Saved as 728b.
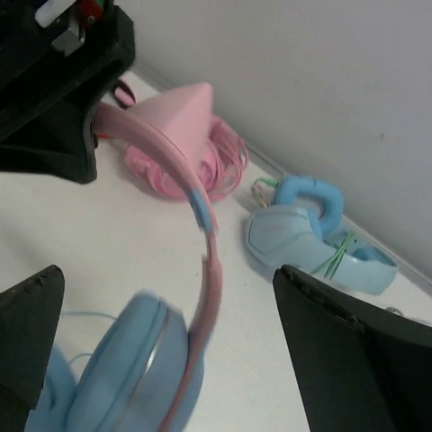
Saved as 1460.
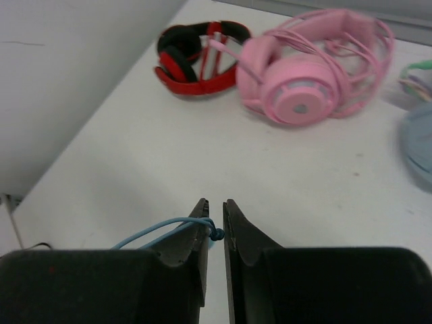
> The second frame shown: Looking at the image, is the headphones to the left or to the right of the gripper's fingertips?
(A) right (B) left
(A)
